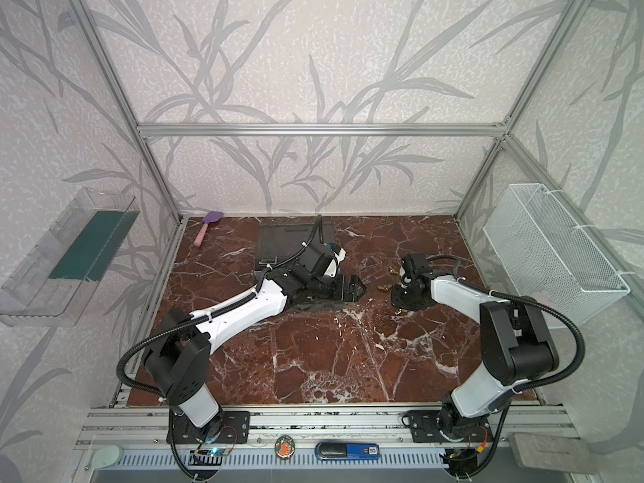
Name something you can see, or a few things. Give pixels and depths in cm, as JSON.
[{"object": "aluminium frame crossbar", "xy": [147, 130], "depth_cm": 96.2}, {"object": "purple pink brush", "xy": [212, 217], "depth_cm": 124.9}]
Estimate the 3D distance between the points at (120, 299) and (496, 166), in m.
1.334
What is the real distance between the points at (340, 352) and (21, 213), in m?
0.829
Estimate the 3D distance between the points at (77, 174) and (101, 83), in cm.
28.5
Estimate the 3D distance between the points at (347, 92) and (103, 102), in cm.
70.6
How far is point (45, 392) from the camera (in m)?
0.659
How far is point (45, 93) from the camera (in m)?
0.654
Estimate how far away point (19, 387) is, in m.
0.596
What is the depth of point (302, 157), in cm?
107.6
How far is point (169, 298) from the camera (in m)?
0.999
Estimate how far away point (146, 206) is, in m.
1.068
